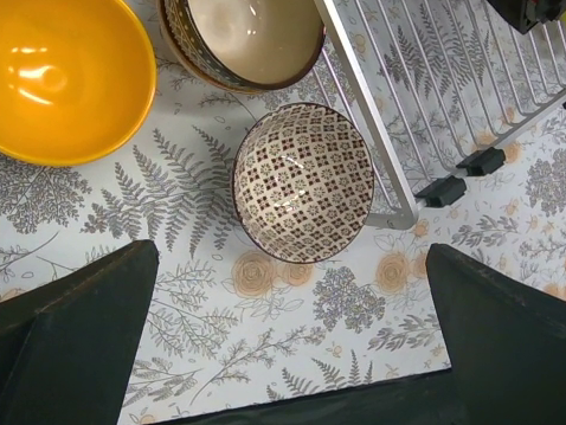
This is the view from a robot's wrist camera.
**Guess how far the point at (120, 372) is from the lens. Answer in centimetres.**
12.3cm or so.

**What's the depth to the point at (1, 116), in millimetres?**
Its depth is about 270mm.

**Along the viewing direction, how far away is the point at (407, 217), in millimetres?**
I'd estimate 341mm.

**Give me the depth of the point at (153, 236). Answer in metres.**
I'd say 0.350m.

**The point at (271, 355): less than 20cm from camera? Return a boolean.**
False

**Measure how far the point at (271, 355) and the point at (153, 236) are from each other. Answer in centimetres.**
They're about 14.7cm apart.

